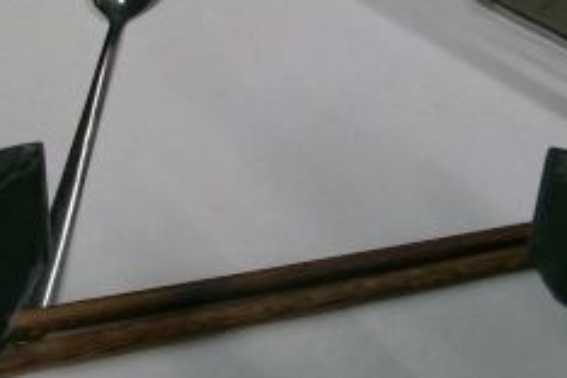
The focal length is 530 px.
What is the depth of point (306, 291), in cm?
14.1
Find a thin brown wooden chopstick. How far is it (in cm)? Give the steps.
Location: (76, 333)
Endpoints: (254, 272), (264, 320)
Apparent size = √((264 - 254)² + (320 - 272)²) = 49 px
Physical size ≈ 1.3 cm
Depth = focal length × physical size / apparent size = 530 × 1.3 / 49 = 14.1 cm
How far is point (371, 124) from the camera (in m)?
0.176
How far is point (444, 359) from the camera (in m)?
0.127
